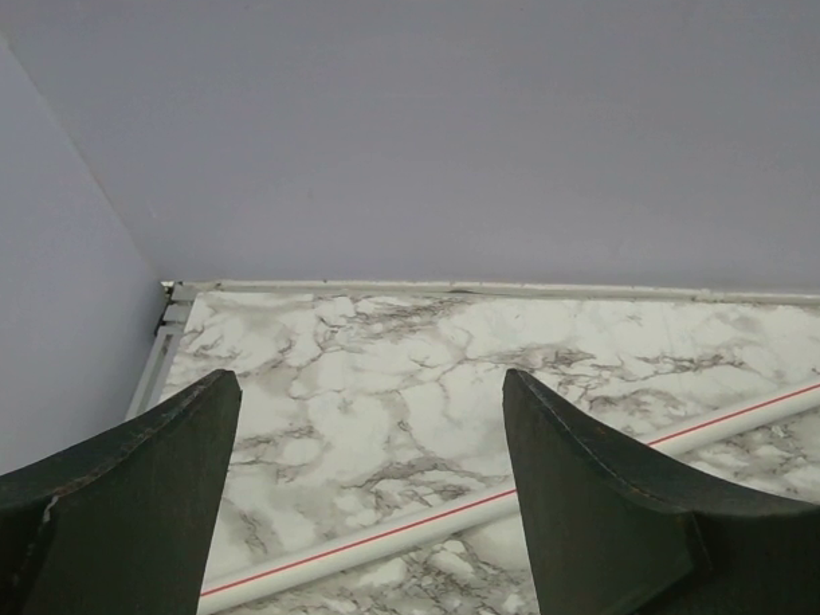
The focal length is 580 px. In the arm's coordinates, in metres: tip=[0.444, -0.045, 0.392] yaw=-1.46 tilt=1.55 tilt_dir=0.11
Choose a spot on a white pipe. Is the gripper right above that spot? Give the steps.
White pipe: pixel (418, 529)
Going straight down, the gripper lands: below the picture
Gap right in the picture ≈ 0.004 m
Gap up in the picture ≈ 0.080 m
Picture right, in the arm's axes = (cos(yaw), sin(yaw)) = (cos(-1.46), sin(-1.46)) = (0.111, -0.994)
Picture up, in the arm's axes = (-sin(yaw), cos(yaw)) = (0.994, 0.111)
Move = gap right * picture right + gap up * picture up = 0.004 * (0.111, -0.994) + 0.080 * (0.994, 0.111) = (0.080, 0.005) m
Goal = tip + move = (0.444, -0.045) + (0.080, 0.005) = (0.524, -0.040) m
Distance to move = sqrt(0.080^2 + 0.005^2) = 0.080 m
Lined up (within 0.02 m)? 0.080 >= 0.02, so no
